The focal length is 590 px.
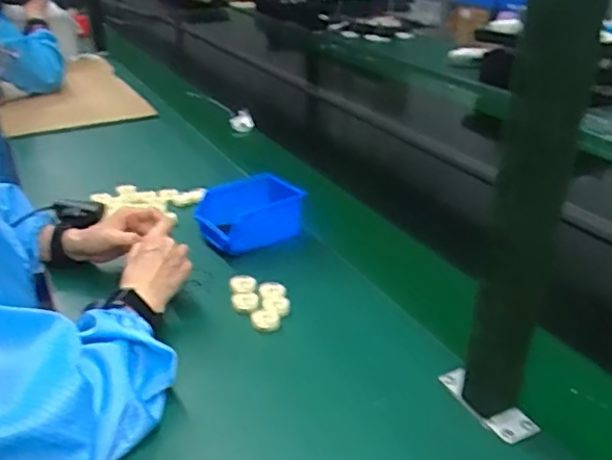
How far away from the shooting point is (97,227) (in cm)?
78.8

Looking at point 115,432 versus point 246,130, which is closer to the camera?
point 115,432

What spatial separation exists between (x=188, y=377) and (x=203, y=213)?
33.2cm

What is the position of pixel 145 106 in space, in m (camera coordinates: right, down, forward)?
(-0.383, -0.293, 1.403)

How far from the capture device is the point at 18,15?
141.7 centimetres

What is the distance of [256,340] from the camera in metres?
0.701

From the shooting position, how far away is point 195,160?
1430 millimetres

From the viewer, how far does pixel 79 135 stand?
1.347 meters

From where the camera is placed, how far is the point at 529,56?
17.88 inches

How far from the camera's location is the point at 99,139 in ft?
4.472

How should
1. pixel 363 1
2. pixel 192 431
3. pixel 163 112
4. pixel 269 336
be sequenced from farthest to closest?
pixel 363 1 > pixel 163 112 > pixel 269 336 > pixel 192 431

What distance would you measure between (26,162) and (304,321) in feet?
2.937

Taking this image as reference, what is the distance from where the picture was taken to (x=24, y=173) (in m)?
1.353

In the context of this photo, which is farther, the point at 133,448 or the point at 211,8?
the point at 211,8

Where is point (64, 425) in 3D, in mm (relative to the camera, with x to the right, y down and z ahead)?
(-199, 161, 487)

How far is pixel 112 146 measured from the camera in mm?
1378

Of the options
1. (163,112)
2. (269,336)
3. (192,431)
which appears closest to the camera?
(192,431)

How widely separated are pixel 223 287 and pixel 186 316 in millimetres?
67

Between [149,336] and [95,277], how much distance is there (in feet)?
0.840

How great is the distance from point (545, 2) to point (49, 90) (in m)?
1.394

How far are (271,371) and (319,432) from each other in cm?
9.4

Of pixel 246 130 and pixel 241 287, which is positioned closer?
pixel 241 287

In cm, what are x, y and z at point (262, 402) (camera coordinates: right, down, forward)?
(-4.5, 17.9, 61.8)
